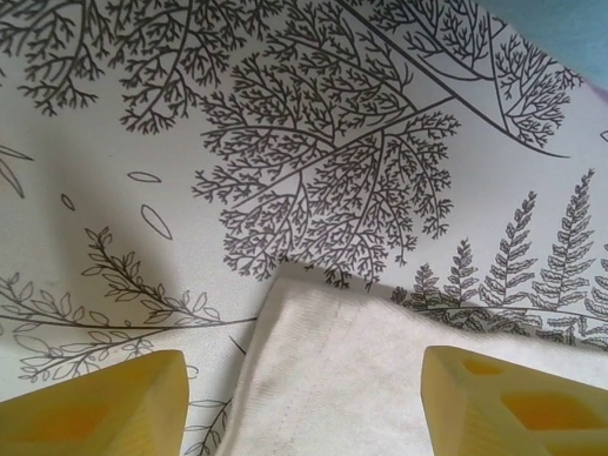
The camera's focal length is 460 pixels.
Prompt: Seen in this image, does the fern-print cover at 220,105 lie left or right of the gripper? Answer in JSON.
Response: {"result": "left"}

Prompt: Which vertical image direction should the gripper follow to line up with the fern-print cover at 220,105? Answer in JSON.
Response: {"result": "up"}

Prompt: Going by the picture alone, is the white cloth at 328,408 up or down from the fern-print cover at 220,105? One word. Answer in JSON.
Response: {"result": "down"}

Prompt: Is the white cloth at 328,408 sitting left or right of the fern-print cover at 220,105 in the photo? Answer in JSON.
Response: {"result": "right"}

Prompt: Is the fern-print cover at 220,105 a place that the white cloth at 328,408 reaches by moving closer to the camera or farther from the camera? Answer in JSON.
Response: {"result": "closer"}

